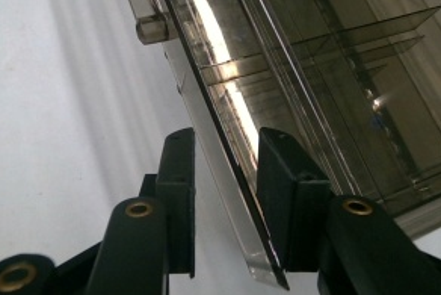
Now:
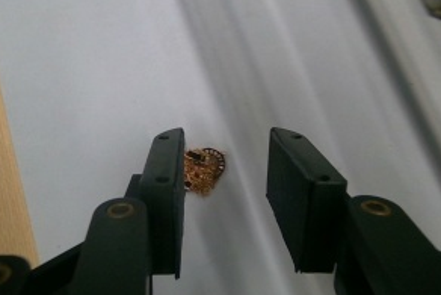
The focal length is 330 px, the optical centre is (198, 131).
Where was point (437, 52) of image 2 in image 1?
[127, 116]
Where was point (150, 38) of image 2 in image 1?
out of view
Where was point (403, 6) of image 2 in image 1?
[110, 85]
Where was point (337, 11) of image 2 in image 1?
[64, 86]
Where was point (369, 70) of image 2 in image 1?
[77, 126]
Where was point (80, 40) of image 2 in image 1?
out of view
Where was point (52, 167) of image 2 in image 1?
out of view
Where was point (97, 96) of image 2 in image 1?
out of view
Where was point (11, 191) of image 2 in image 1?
out of view
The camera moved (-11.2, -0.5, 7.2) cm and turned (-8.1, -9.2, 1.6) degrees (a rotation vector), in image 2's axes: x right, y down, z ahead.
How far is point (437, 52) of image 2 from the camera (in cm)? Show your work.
In image 1: (127, 116)
Lens distortion: small
Corrected for the turn = (127, 116) rotated by (8.1, 9.2, -1.6) degrees = (179, 71)
Parallax in x = 179 - 437 = -258 px
Pixels from centre = 179 - 198 = -19 px
Depth = (focal length * move right - pixels from centre * move ahead) / parallax = (330 * (-11.2) - (-19) * 7.2) / (-258) = (-3696 - (-136.8)) / (-258) = -3559.2 / (-258) = 13.8 cm
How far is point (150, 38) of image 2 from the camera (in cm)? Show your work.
In image 1: out of view, so can't triangulate
Estimated depth ≈ 13.9 cm
